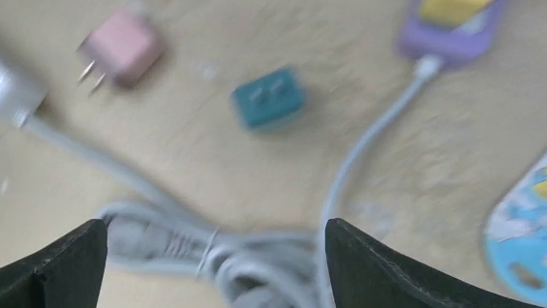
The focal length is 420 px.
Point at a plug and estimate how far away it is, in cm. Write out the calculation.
Pixel: (123, 46)
Edges: (98, 73), (147, 23)
Size in pixels = √((147 - 98)² + (73 - 23)²) = 70 px
True size ≈ 4.9 cm
Depth = focal length × true size / size in pixels = 420 × 4.9 / 70 = 29.4 cm
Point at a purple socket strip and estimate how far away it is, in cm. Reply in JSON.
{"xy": [459, 44], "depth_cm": 25.6}
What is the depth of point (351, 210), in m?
0.29
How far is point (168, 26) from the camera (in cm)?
31.3
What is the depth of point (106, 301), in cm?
31.7
